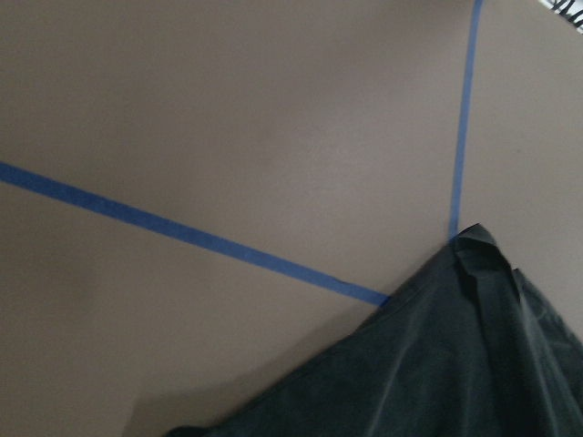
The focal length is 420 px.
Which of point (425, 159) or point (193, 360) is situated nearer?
point (193, 360)

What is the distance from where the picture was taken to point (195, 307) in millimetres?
252

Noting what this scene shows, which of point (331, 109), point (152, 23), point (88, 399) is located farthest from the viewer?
point (331, 109)

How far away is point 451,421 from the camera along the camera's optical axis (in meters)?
0.291

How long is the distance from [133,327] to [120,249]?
44mm

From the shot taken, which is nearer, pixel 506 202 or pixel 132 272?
pixel 132 272

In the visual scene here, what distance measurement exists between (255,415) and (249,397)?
0.041ft

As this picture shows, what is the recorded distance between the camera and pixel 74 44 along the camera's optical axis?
0.253m

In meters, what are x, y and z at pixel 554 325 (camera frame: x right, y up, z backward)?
(0.233, -0.093, -0.375)

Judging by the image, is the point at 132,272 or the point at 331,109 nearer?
the point at 132,272

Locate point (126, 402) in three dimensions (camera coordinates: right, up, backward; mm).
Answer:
(-89, -98, -227)

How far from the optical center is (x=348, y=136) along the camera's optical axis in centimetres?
32.4

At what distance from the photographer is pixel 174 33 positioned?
0.282 metres

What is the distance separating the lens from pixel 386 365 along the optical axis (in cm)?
27.6

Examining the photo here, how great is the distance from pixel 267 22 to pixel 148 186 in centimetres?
15.7

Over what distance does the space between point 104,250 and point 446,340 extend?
238mm

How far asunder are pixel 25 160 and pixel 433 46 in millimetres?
341

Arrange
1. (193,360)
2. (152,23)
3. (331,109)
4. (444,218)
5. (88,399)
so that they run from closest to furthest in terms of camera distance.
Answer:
(88,399), (193,360), (152,23), (331,109), (444,218)

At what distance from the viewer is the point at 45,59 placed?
0.245m

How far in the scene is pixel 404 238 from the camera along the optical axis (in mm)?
329

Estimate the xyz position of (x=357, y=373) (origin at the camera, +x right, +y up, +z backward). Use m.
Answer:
(0.041, -0.097, -0.268)

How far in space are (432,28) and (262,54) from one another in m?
0.182

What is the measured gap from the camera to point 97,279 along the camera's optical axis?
0.233 meters
